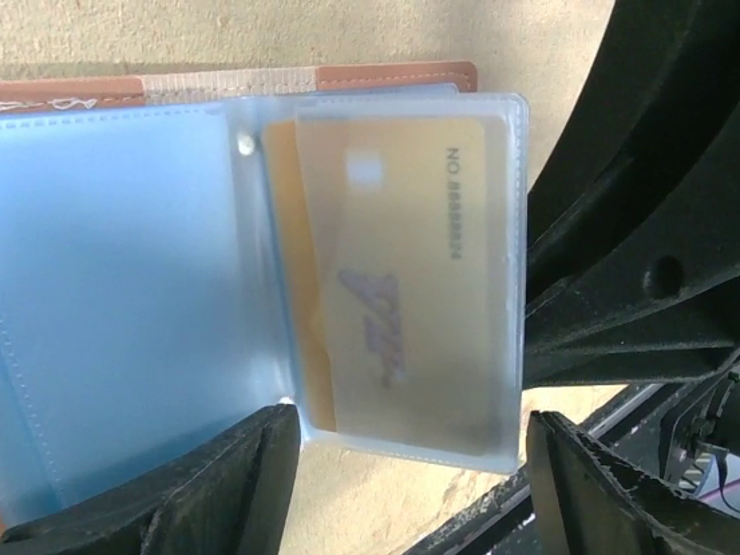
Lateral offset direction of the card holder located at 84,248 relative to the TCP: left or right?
Easy: left.
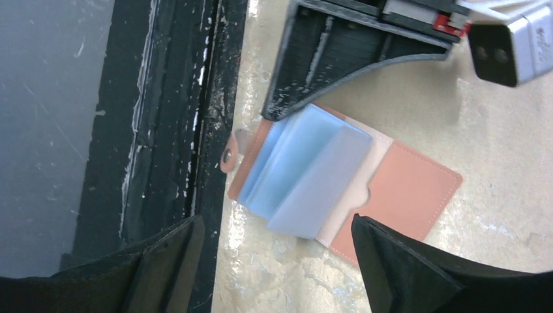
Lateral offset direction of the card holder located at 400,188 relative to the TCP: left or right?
Easy: right.
